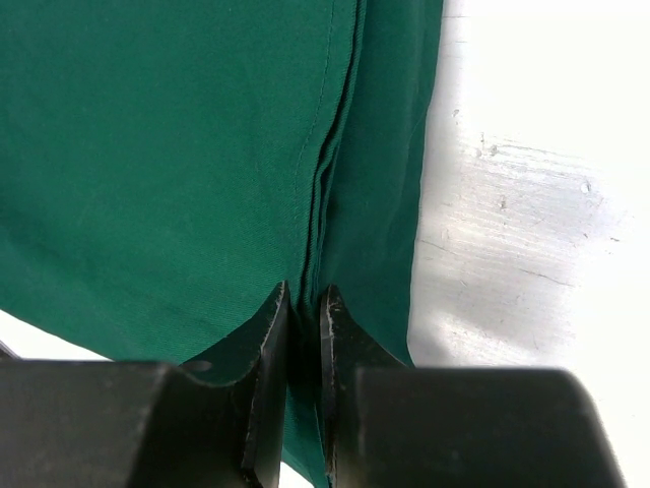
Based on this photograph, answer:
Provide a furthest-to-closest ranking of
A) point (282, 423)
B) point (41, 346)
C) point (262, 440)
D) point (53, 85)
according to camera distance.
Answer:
point (41, 346)
point (53, 85)
point (282, 423)
point (262, 440)

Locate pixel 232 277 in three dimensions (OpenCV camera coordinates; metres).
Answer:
(-0.042, 0.012, 0.180)

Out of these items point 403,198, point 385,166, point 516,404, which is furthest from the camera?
point 403,198

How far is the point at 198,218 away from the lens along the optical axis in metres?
0.191

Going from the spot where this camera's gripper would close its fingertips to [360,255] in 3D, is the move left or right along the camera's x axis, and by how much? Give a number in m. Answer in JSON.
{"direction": "right", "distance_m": 0.018}

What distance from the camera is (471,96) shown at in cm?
16.4

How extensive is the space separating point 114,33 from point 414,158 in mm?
171

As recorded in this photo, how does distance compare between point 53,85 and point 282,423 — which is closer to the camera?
point 282,423

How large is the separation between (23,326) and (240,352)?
541mm

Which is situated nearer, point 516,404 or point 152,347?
point 516,404

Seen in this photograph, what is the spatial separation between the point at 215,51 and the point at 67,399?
169 mm

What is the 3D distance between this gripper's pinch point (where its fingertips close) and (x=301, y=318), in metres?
0.026

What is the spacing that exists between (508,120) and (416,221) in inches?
2.14

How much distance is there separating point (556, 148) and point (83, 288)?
251 millimetres

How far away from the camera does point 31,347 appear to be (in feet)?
1.587

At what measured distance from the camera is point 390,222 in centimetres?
14.9

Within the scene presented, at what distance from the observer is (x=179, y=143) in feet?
0.632

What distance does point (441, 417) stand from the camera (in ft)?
0.100

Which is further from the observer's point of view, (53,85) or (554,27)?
(53,85)

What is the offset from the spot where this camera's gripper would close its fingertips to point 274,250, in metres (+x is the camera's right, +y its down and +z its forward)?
(-0.014, -0.016, 0.010)

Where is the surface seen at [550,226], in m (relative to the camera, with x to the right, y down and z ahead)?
(0.089, -0.009, 0.156)

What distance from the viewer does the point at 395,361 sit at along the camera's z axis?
0.259 feet

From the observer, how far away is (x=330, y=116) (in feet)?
0.371

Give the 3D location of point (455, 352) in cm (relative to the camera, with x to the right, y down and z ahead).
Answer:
(6.1, 4.8, 18.7)

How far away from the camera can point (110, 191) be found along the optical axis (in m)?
0.222

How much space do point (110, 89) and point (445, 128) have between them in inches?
7.03

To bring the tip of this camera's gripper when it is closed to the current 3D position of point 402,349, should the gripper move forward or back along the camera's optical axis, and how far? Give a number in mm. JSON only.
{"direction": "forward", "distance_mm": 23}
